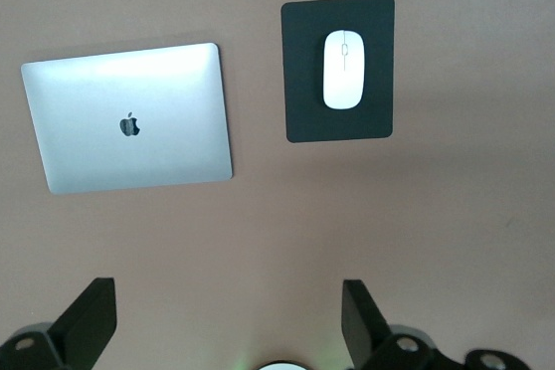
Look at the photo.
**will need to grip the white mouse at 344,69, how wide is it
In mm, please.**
It's about 60 millimetres across.

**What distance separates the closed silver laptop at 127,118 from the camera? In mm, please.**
597 millimetres from the camera.

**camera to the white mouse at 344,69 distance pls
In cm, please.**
Maybe 55.4 centimetres.

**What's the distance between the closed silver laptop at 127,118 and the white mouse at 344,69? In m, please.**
I get 0.335 metres.

